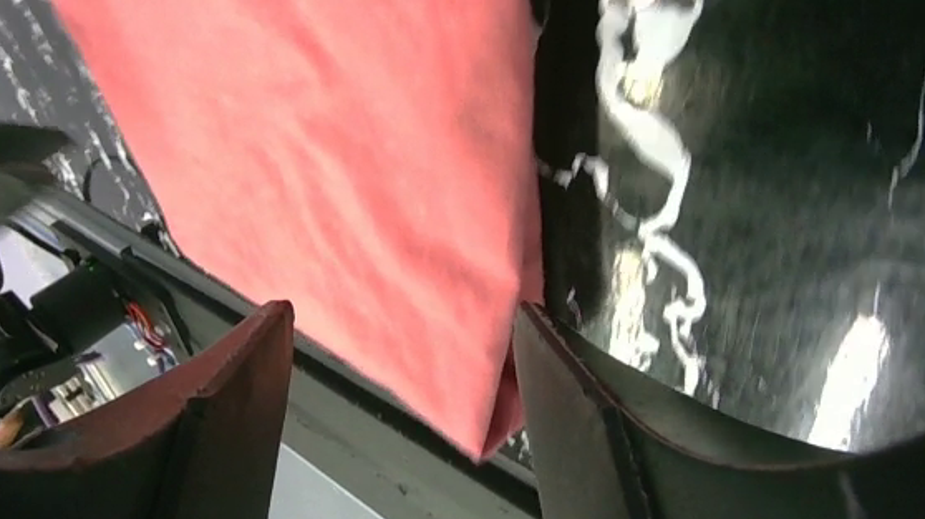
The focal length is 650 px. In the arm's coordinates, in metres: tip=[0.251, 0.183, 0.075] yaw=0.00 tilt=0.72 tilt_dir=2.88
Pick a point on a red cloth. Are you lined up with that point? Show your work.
Red cloth: pixel (305, 45)
Going straight down, the gripper lands at: (506, 219)
Gap right in the image ≈ -0.080 m
Gap up in the image ≈ 0.024 m
Image right, in the arm's axes = (cos(yaw), sin(yaw)) = (cos(0.00), sin(0.00)) = (1.000, 0.000)
Image up, in the arm's axes = (-sin(yaw), cos(yaw)) = (0.000, 1.000)
Move = gap right × image right + gap up × image up = -0.080 × (1.000, 0.000) + 0.024 × (0.000, 1.000) = (-0.080, 0.024) m
New position = tip + move = (0.251, 0.183) + (-0.080, 0.024) = (0.171, 0.207) m
Length of the move = √((-0.080)² + 0.024²) = 0.084 m
Lined up (within 0.02 m)? 0.084 ≥ 0.02, so no
